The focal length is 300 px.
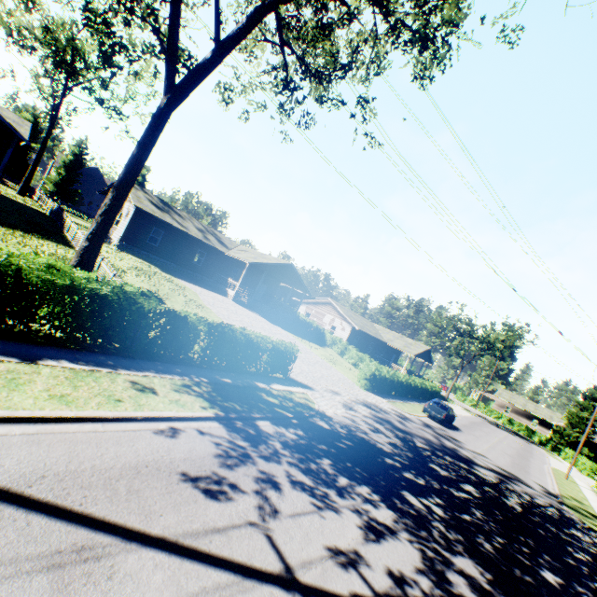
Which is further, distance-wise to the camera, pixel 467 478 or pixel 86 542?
pixel 467 478

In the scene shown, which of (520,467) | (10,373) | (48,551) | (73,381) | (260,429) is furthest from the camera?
(520,467)

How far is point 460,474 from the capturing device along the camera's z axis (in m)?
14.1

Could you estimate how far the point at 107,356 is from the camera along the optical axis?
29.3 feet

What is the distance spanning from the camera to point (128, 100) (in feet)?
123

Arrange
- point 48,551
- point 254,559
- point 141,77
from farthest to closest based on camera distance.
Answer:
1. point 141,77
2. point 254,559
3. point 48,551

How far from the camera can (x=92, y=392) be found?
6871mm

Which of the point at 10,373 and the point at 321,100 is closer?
the point at 10,373

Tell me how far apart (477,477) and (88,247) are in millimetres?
19820

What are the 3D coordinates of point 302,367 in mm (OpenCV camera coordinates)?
(289, 4719, 20547)

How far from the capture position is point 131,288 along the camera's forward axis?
1007 cm

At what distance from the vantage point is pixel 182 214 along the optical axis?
33.3 metres

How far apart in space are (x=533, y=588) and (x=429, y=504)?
9.00ft

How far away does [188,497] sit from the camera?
534cm

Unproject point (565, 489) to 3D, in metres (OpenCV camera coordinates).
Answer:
(19.78, 14.12, 22.09)

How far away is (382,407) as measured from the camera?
2069cm

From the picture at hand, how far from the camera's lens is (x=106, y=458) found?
5.35 m

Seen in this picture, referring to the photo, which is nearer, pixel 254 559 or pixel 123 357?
pixel 254 559

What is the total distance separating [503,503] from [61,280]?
18.5 m

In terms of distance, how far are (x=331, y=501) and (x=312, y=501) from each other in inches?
24.4

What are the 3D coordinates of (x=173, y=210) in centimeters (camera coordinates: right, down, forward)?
(-1340, -941, 3188)

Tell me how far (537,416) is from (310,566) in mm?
77927

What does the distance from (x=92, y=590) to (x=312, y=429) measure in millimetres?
8320
